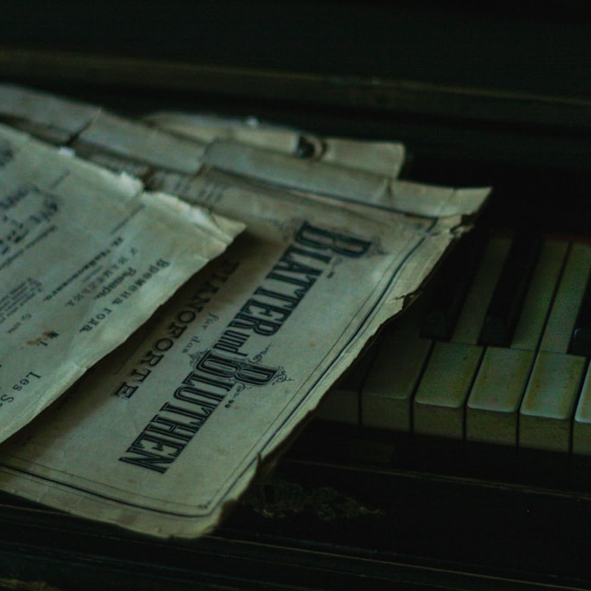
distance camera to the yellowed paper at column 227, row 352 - 27 in.
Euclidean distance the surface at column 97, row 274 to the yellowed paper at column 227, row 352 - 3 in.
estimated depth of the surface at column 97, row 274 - 28 in.
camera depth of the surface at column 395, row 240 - 29 in.
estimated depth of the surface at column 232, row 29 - 31 in.
